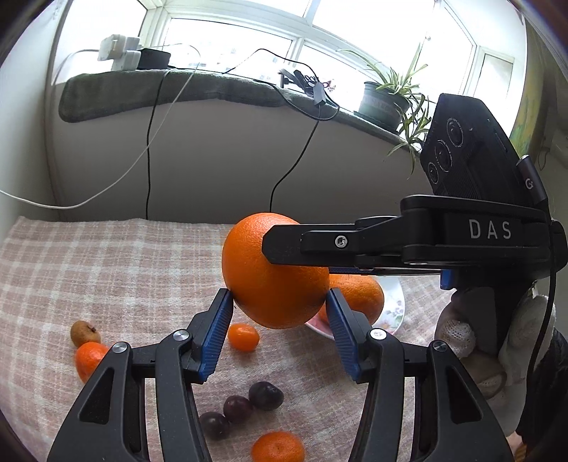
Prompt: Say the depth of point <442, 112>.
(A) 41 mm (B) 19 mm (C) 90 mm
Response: C

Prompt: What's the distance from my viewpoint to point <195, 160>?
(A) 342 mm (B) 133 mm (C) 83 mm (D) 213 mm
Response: A

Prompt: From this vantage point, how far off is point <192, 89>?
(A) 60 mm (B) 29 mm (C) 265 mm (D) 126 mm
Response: C

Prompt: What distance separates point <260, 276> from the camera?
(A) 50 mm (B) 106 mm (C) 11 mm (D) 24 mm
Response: B

